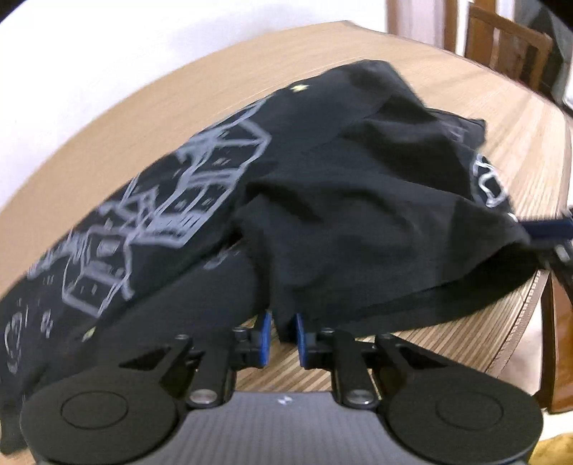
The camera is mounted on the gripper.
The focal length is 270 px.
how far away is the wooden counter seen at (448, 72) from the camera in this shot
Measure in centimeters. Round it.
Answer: 35 centimeters.
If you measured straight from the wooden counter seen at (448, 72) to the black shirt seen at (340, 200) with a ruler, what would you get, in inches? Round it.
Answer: 17 inches.
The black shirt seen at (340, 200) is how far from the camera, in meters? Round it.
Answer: 0.19 meters.
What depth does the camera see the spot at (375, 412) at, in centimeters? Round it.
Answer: 5 centimeters.
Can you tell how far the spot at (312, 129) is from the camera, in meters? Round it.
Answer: 0.24 meters.
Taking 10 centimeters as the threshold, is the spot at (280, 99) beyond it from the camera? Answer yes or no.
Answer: Yes.
